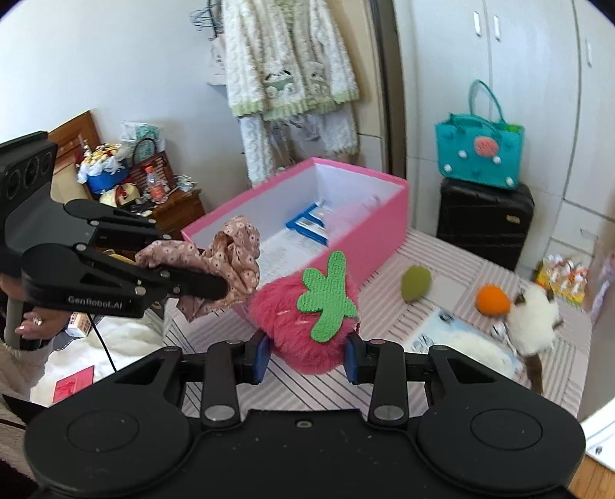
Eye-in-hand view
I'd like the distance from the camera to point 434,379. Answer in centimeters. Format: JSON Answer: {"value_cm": 7.9}
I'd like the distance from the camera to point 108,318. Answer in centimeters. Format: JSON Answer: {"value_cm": 71.4}
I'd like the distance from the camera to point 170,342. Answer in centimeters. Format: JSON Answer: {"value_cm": 36.7}
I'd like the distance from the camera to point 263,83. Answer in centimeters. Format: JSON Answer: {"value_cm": 86.5}
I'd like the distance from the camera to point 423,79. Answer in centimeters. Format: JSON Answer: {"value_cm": 81.6}
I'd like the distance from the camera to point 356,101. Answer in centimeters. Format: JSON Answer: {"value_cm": 115.1}
